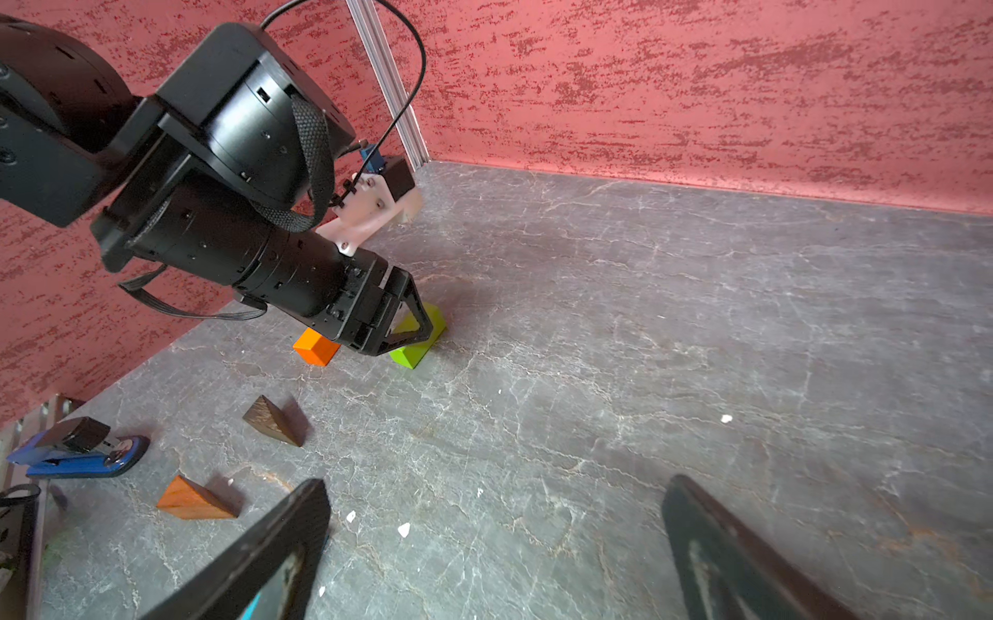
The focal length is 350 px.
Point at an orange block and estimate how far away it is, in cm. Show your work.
Pixel: (315, 347)
Edge pixels: (298, 339), (331, 358)
Size in the image = √((331 - 298)² + (358 - 339)²) = 38 px
Actual size ≈ 4.1 cm
Depth = focal length × actual size / size in the image = 350 × 4.1 / 38 = 37.8 cm
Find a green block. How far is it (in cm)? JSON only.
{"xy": [408, 360], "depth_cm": 34.9}
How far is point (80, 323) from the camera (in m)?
0.51
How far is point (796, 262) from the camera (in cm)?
32.0
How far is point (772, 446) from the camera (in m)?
0.23
